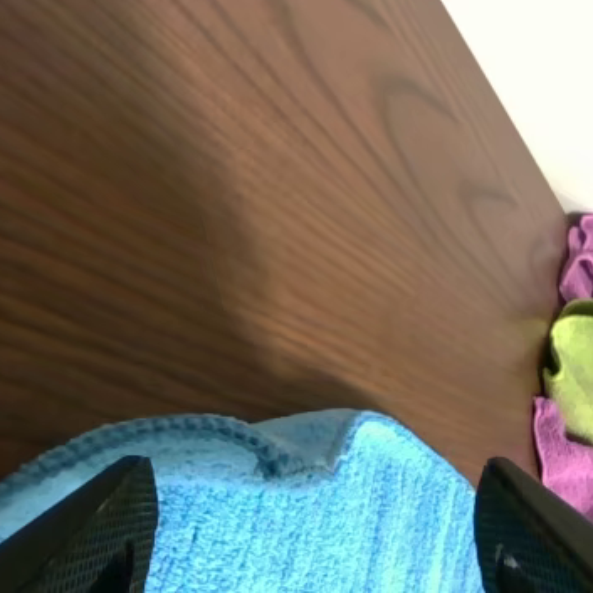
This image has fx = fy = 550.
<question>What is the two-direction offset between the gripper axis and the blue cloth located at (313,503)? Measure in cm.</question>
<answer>right 0.1, down 7.8</answer>
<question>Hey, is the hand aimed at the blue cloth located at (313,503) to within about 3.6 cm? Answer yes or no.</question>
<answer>no</answer>
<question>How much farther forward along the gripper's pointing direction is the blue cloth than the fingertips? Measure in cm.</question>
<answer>6.8</answer>
